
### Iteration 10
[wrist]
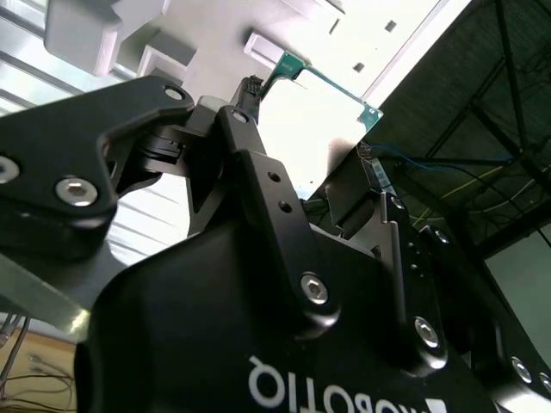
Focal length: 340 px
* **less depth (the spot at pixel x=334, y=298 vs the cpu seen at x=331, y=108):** The spot at pixel x=334, y=298.
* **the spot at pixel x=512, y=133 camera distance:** 116.5 cm.
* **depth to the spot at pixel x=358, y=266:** 9.4 cm.
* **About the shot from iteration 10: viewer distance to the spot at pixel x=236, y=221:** 8.5 cm.
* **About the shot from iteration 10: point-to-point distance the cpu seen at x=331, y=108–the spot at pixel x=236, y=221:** 8.4 cm.

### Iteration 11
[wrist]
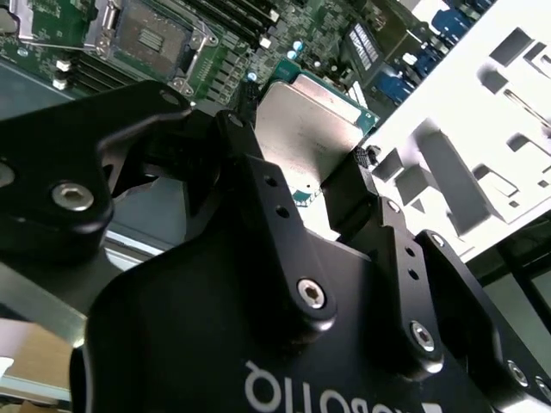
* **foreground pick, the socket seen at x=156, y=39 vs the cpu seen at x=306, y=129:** The cpu.

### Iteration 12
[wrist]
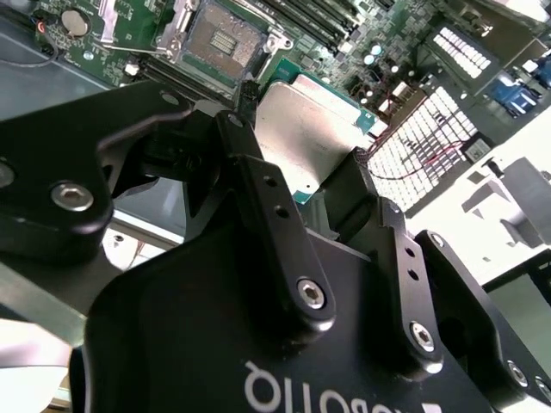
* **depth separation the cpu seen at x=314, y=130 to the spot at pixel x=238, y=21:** 12.9 cm.
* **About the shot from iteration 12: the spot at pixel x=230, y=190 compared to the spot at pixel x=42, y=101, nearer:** The spot at pixel x=230, y=190.
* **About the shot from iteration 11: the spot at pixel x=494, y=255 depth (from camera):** 160.0 cm.
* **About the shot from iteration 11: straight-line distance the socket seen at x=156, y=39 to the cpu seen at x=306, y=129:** 22.7 cm.
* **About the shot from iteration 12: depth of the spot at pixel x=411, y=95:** 30.2 cm.
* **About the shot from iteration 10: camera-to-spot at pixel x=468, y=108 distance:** 111.7 cm.
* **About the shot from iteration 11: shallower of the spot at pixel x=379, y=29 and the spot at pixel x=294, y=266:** The spot at pixel x=294, y=266.
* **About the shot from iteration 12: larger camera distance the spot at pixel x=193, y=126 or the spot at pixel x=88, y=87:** The spot at pixel x=88, y=87.
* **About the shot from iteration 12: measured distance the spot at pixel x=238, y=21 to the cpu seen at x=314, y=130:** 18.2 cm.
